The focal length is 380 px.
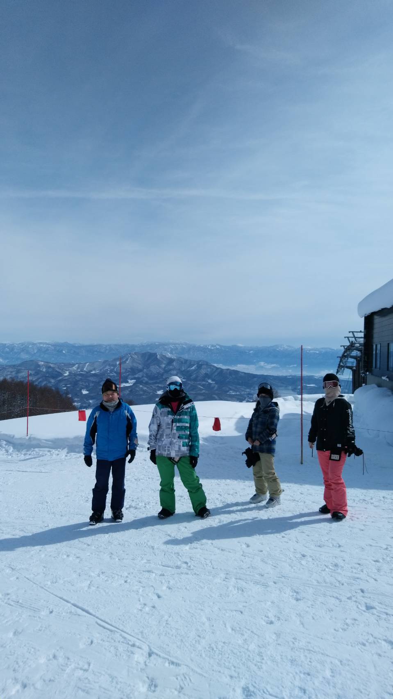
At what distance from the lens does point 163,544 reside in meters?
4.37

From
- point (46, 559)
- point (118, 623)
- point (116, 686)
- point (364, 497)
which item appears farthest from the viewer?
point (364, 497)

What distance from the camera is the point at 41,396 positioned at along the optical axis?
6856 cm

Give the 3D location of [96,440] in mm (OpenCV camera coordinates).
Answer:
(-1413, 1281, 5340)

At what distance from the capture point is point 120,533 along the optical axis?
4762 millimetres

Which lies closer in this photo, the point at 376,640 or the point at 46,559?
the point at 376,640

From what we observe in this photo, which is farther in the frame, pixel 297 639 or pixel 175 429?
pixel 175 429

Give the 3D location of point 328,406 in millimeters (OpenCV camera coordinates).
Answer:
(1833, 791, 5270)

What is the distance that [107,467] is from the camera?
520 cm

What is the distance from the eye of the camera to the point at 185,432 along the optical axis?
202 inches

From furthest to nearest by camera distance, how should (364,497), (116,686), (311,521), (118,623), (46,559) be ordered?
1. (364,497)
2. (311,521)
3. (46,559)
4. (118,623)
5. (116,686)

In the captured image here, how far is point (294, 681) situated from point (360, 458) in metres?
7.77

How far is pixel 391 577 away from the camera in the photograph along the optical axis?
356 centimetres

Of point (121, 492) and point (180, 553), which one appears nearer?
point (180, 553)

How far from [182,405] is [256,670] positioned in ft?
10.2

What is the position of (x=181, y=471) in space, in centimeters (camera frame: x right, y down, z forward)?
(-20, 165, 514)

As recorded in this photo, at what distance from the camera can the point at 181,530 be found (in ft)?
15.6

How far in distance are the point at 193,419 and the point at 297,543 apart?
1.94m

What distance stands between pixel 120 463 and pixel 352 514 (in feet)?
10.9

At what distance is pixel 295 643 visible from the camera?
8.77 feet

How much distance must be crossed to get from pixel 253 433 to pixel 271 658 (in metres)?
3.32

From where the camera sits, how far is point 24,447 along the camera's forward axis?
39.2 feet

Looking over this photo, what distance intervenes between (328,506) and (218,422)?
6.55 m
